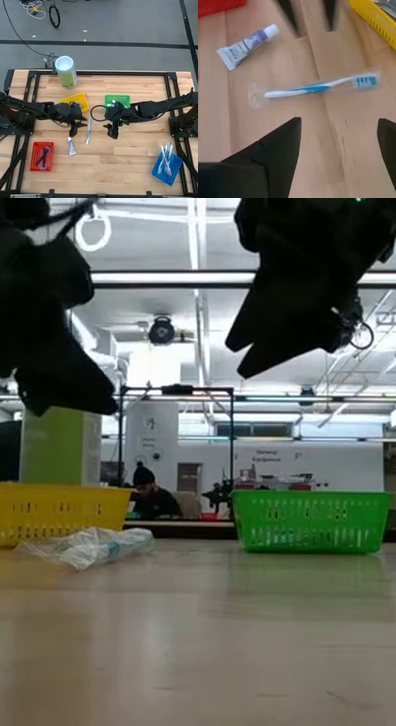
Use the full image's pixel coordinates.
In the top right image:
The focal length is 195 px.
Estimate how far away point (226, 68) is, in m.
0.304
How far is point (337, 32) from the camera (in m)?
0.310
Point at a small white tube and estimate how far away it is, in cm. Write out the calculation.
Position in the image: (246, 44)
Opposite edges: (222, 61), (276, 33)
Apparent size = √((276 - 222)² + (61 - 33)²) = 61 px
Physical size ≈ 9.4 cm
Depth = focal length × physical size / apparent size = 195 × 9.4 / 61 = 30.0 cm
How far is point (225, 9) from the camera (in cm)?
34.7
